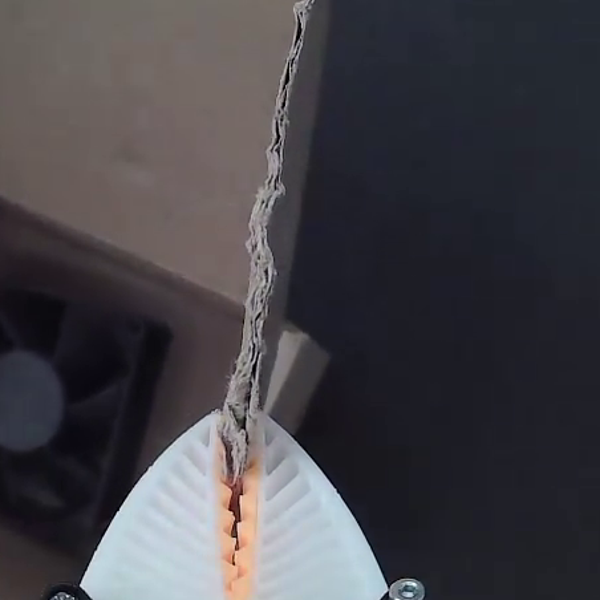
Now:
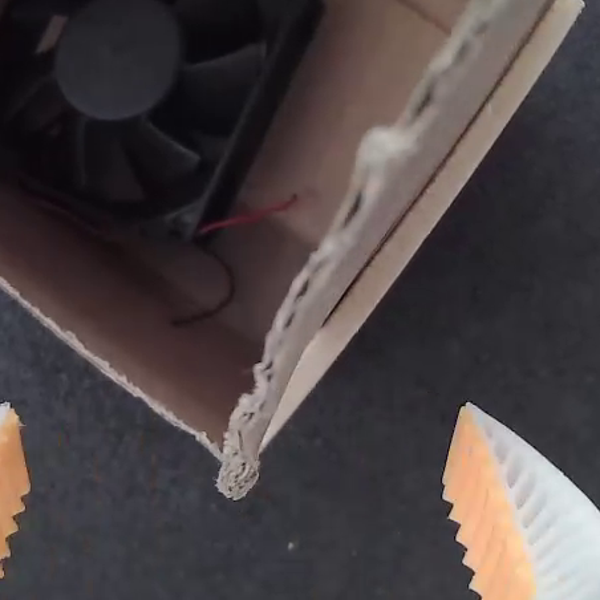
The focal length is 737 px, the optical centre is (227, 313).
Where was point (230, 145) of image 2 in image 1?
[107, 466]
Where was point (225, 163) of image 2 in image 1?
[106, 479]
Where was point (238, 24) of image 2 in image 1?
[102, 370]
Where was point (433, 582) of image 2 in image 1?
out of view
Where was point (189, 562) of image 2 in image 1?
out of view
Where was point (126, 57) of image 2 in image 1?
[27, 403]
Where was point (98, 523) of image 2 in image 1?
out of view
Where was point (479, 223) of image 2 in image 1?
hidden
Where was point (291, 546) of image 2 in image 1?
out of view
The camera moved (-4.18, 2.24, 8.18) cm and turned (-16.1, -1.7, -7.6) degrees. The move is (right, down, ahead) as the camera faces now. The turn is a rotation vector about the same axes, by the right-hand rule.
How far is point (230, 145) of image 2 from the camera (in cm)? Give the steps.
Same point in image 1: (107, 466)
Lens distortion: small
Without the rotation = (107, 466) rotated by (16.1, 1.7, 7.6) degrees = (126, 242)
Shift in x = 126 − 230 = -104 px
Pixels from centre = 126 − 227 = -101 px
Depth = (focal length × move right − pixels from centre × move ahead) / shift = (737 × (-4.18) − (-101) × 8.18) / (-104) = (-3080.66 − (-826.18)) / (-104) = -2254.48 / (-104) = 21.7 cm
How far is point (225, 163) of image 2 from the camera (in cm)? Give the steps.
Same point in image 1: (106, 479)
Lens distortion: too large to triangulate
Depth by eye ≈ 20.8 cm
